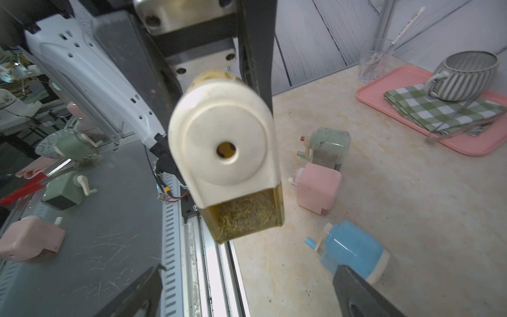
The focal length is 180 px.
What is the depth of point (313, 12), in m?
0.547
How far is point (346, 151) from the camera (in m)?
0.336
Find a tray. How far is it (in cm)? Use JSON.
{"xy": [405, 76], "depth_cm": 52.2}
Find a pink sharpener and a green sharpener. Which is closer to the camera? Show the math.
Pink sharpener: pixel (315, 180), depth ≈ 30.0 cm
Green sharpener: pixel (67, 189), depth ≈ 44.5 cm
Comparison: 30.0 < 44.5
Closer to the camera: pink sharpener
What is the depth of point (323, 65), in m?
0.661
